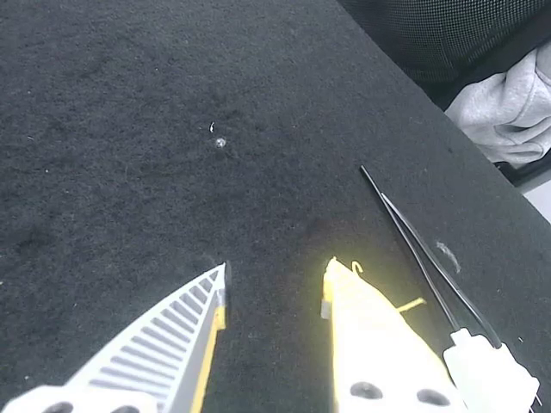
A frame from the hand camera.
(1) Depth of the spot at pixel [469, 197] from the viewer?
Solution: 0.334 meters
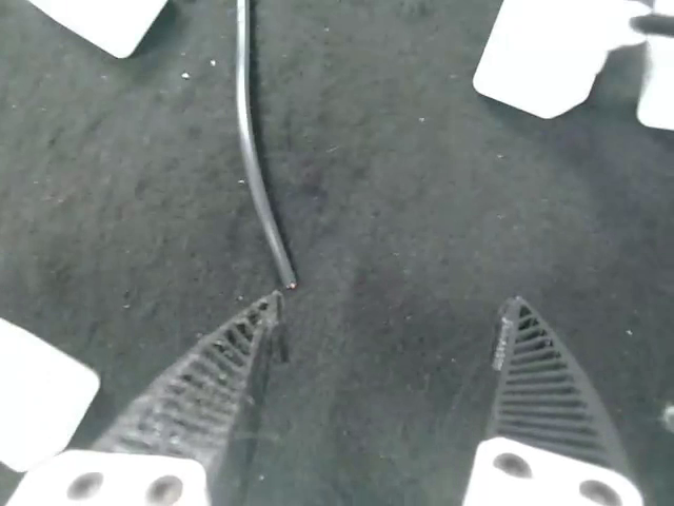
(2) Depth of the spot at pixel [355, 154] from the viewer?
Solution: 0.157 meters
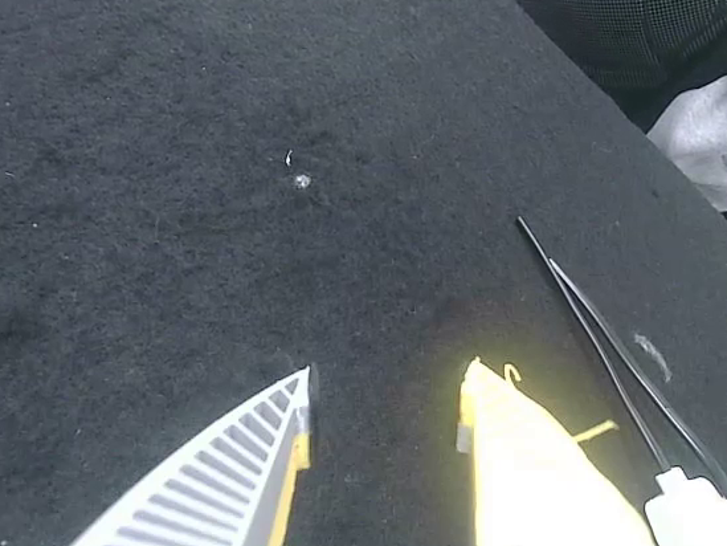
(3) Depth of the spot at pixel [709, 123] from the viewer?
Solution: 0.520 meters
